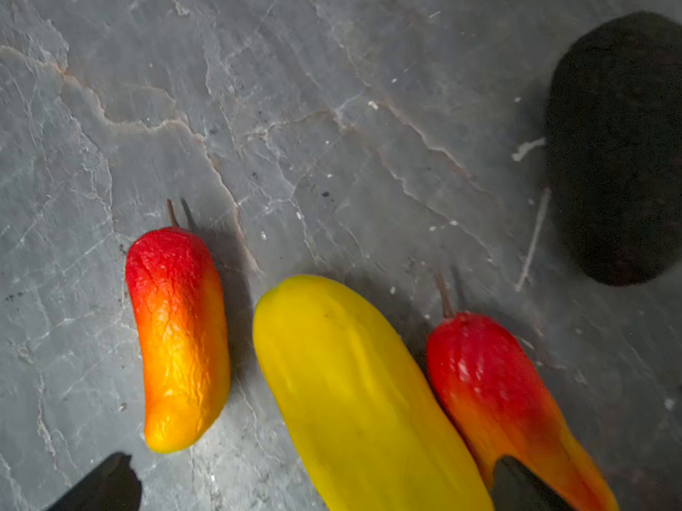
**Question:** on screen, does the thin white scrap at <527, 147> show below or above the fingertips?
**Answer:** Above

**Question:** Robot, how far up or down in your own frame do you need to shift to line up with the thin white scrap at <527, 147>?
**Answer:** Up by 53 millimeters

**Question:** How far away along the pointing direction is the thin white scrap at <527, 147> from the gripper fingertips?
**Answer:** ~107 millimeters

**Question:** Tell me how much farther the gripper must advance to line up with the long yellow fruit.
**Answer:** ~21 millimeters

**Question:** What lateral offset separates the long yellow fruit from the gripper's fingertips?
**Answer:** Right by 23 millimeters

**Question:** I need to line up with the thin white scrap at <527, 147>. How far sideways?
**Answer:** Right by 94 millimeters

